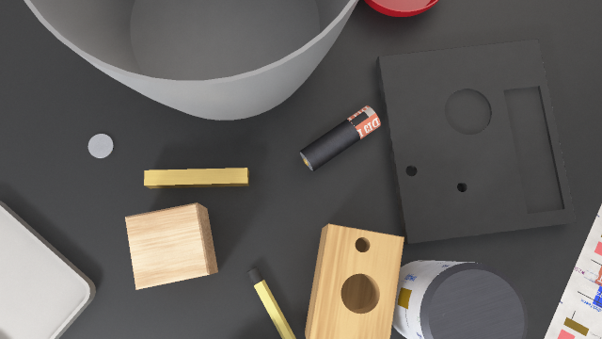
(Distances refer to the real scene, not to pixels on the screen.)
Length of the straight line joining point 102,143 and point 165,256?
about 12.7 cm
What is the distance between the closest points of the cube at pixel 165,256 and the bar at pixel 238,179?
about 1.8 cm
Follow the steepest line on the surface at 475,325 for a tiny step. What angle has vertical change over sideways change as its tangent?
about 0°
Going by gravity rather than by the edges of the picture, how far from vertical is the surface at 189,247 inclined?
about 90°
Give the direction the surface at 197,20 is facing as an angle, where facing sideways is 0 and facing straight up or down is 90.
about 90°
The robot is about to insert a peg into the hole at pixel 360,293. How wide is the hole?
about 2.8 cm
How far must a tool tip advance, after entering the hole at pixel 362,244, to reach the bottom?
about 1.8 cm
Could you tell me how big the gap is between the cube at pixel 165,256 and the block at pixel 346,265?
about 7.8 cm
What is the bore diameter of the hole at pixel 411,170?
about 0.9 cm
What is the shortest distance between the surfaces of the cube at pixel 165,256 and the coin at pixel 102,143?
about 6.4 cm
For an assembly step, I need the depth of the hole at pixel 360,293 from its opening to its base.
about 2.9 cm
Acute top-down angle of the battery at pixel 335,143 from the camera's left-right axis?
about 35°
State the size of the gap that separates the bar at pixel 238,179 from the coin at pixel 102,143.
about 3.8 cm
